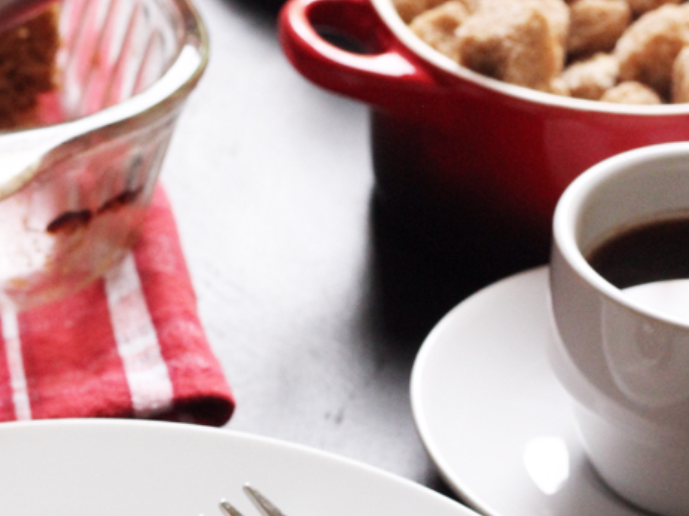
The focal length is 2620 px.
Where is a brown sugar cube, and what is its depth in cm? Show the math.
Pixel: (514, 37)
Edge pixels: (473, 14), (561, 67)
Apparent size = √((561 - 473)² + (67 - 14)²) = 103 px
Real size ≈ 2.2 cm
Depth = focal length × real size / apparent size = 2620 × 2.2 / 103 = 56.0 cm
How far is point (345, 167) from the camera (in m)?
0.64
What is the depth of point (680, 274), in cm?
52.4
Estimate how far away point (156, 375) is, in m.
0.57
